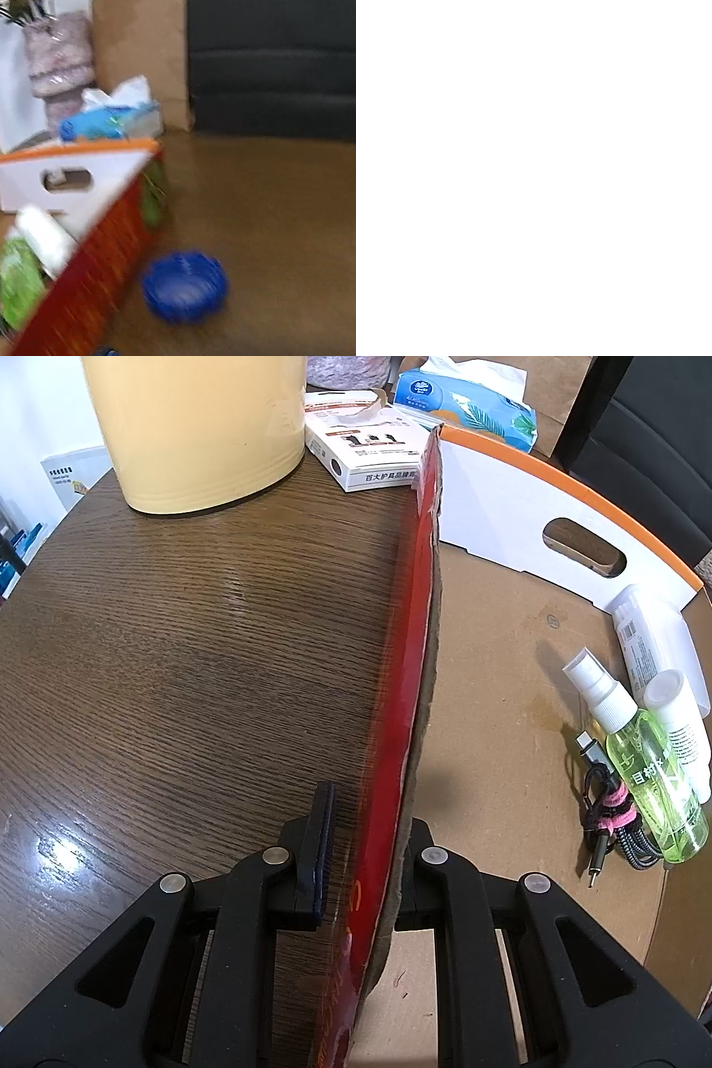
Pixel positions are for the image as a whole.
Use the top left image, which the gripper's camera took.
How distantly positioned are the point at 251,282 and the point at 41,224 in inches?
6.24

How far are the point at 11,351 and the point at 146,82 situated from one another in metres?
0.487

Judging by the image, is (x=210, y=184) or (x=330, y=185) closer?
(x=330, y=185)

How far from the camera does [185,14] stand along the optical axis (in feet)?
1.647

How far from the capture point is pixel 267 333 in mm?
184

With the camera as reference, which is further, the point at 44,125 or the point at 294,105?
the point at 44,125

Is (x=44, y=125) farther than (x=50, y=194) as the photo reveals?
Yes

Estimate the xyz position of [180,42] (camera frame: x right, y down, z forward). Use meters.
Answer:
(-0.006, -0.213, 0.518)

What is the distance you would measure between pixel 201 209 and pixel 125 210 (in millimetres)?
107

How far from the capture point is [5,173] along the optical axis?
37.3 centimetres

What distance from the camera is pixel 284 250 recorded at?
250 millimetres

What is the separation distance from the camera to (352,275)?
0.213 meters

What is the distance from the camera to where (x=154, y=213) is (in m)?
0.287

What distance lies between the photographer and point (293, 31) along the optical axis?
41.0 cm

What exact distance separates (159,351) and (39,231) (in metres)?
0.120

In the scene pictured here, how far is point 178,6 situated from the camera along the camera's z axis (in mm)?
503

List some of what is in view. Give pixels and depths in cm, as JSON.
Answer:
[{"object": "box", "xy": [65, 312], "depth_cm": 16.4}, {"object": "blue round lid", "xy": [184, 287], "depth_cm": 21.7}]

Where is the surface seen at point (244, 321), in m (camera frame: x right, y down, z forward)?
(0.039, 0.088, 0.196)
